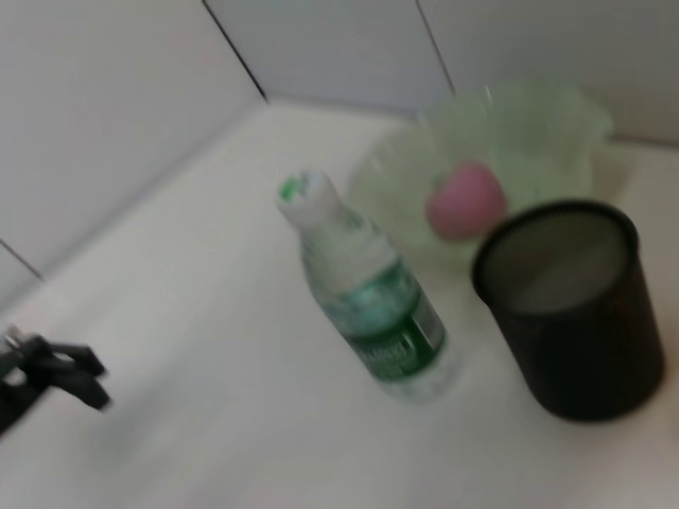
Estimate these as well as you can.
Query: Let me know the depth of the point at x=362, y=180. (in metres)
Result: 0.582m
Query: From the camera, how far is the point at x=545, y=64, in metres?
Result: 0.520m
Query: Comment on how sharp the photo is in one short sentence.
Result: The photo is noticeably blurry, with soft edges throughout.
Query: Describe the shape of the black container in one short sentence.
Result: It is a round, open-topped cup that tapers slightly towards its base.
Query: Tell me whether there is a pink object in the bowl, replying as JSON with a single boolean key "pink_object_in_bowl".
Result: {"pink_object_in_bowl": true}
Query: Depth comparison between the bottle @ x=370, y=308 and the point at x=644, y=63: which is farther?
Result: The point at x=644, y=63
